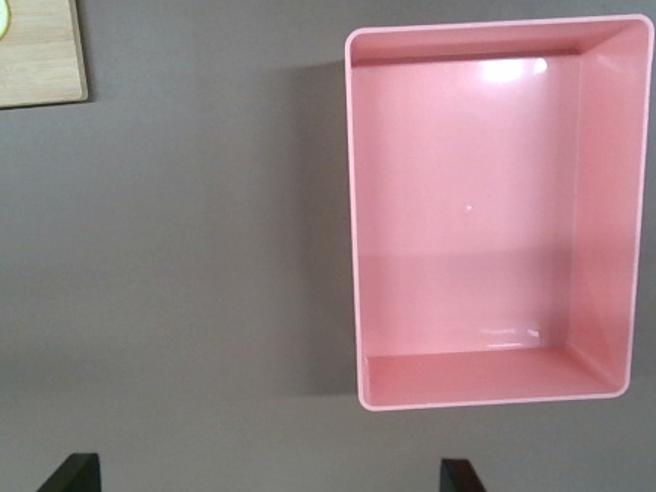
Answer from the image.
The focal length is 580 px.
Question: Depth of the spot at column 11, row 300 from the viewer?
Answer: roughly 22.8 inches

Question: Need depth of the spot at column 521, row 168 from the camera.
Answer: roughly 22.5 inches

Question: Tell me the distance from the viewpoint to the spot at column 396, row 205.
Answer: roughly 22.6 inches

